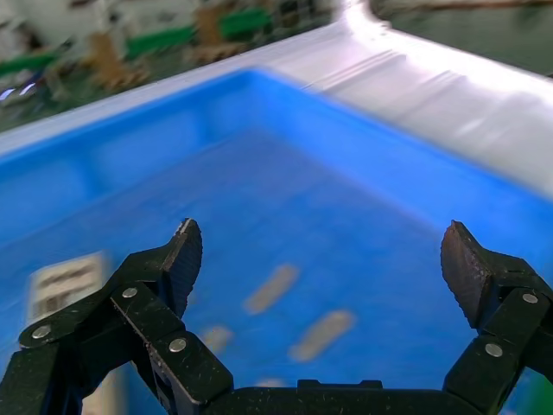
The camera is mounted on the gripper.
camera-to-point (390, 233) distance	31.3 cm
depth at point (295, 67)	60.1 cm
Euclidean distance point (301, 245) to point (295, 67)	38.7 cm
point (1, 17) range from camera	273.0 cm
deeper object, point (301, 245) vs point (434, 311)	point (301, 245)
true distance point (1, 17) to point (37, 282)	329.5 cm
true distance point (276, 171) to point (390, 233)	13.4 cm
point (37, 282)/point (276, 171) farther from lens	point (276, 171)
